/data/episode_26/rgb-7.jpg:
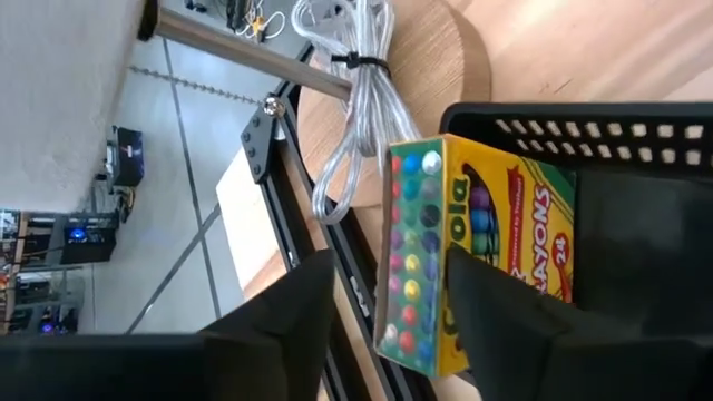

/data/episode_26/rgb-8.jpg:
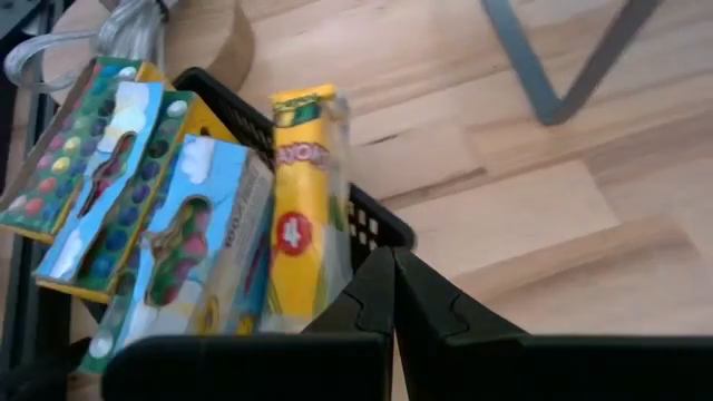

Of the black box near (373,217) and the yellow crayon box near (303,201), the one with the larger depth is the black box.
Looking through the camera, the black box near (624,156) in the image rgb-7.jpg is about 14.6 cm away.
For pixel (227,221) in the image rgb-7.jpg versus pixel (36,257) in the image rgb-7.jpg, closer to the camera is pixel (227,221) in the image rgb-7.jpg.
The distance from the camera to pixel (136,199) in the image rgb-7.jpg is 365.7 cm.
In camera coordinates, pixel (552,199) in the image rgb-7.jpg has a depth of 15.3 cm.
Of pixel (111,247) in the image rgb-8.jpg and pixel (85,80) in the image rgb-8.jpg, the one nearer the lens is pixel (111,247) in the image rgb-8.jpg.
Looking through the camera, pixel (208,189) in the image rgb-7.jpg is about 240.7 cm away.
